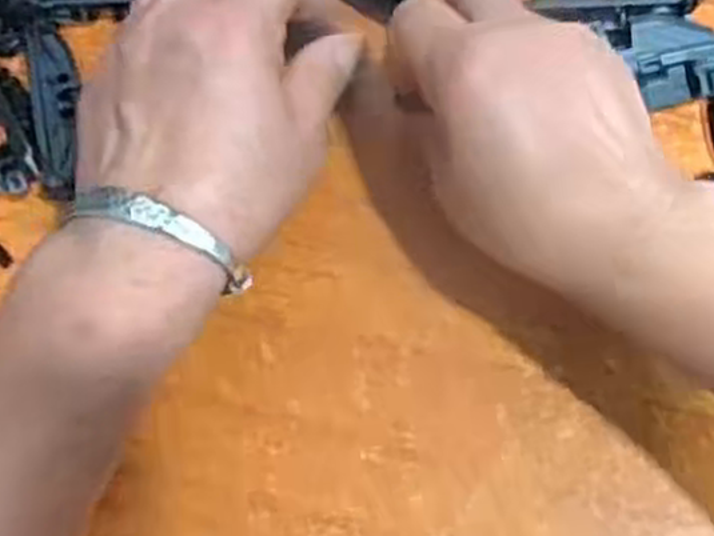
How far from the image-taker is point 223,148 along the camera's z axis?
0.339 meters

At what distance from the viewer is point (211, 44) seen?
13.40 inches

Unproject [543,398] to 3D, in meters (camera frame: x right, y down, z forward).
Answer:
(0.068, 0.047, 0.379)

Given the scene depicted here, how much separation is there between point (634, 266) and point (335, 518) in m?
0.142

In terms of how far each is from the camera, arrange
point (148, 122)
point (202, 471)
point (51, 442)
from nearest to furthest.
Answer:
point (51, 442)
point (148, 122)
point (202, 471)

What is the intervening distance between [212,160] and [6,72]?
0.469 ft

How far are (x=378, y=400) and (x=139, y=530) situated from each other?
9.0 cm

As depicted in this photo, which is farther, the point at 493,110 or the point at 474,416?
the point at 474,416

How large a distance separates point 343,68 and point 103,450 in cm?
16.1

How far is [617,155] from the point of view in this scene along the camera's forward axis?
0.318 metres

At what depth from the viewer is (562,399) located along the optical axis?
0.378 metres

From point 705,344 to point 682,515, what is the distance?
0.319 feet

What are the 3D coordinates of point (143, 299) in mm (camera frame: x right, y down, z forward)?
(-62, 8, 320)

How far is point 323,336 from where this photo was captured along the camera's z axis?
39.4 cm

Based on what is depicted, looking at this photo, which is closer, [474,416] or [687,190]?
[687,190]

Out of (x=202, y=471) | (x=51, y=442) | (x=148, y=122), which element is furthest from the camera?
(x=202, y=471)

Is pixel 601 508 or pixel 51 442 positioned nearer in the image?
pixel 51 442

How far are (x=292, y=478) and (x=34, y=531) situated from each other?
10.1 cm

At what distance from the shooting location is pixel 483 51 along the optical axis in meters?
0.327

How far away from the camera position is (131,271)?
0.323 meters

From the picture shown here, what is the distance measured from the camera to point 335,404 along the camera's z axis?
15.15 inches

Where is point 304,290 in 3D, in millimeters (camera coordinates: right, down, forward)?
(-19, 8, 401)

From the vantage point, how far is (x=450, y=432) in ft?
1.241
